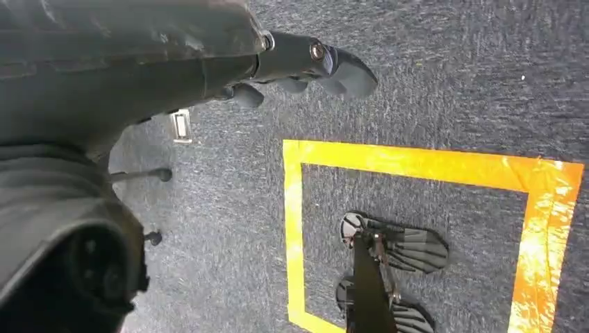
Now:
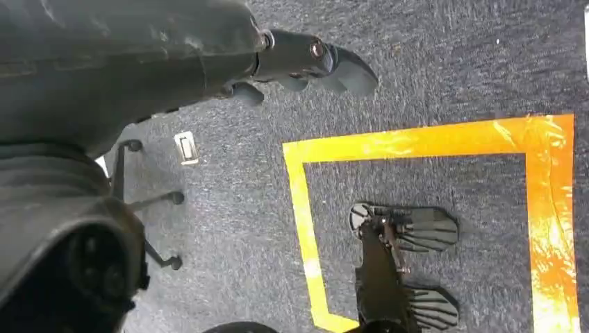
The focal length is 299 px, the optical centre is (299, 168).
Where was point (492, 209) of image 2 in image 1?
[484, 241]
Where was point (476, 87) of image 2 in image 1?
[492, 120]
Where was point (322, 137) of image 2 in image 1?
[325, 141]
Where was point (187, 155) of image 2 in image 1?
[181, 133]
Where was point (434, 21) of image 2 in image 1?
[461, 44]
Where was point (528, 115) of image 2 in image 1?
[539, 157]
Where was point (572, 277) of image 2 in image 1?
[550, 318]
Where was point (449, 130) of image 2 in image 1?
[457, 157]
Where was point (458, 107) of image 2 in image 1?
[470, 136]
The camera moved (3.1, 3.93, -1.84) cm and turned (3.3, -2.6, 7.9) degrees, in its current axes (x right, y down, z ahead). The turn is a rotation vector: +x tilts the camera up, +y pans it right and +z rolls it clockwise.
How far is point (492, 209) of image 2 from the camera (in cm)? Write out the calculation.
Same point in image 1: (484, 241)
Lens distortion: small
Without the rotation = (484, 241) rotated by (-3.3, 2.6, -7.9) degrees = (516, 234)
Parallax in y = 234 − 209 = 25 px
Pixels from centre = 234 − 168 = 66 px
Depth = (focal length × move down − pixels from centre × move ahead) / parallax = (299 × 3.93 − 66 × (-1.84)) / 25 = (1175.07 − (-121.44)) / 25 = 1296.51 / 25 = 51.9 cm
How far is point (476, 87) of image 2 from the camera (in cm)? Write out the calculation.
Same point in image 1: (492, 120)
Lens distortion: small
Without the rotation = (492, 120) rotated by (-3.3, 2.6, -7.9) degrees = (502, 109)
Parallax in x = 502 − 476 = 26 px
Pixels from centre = 502 − 299 = 203 px
Depth = (focal length × move right − pixels from centre × move ahead) / parallax = (299 × 3.1 − 203 × (-1.84)) / 26 = (926.9 − (-373.52)) / 26 = 1300.42 / 26 = 50.0 cm
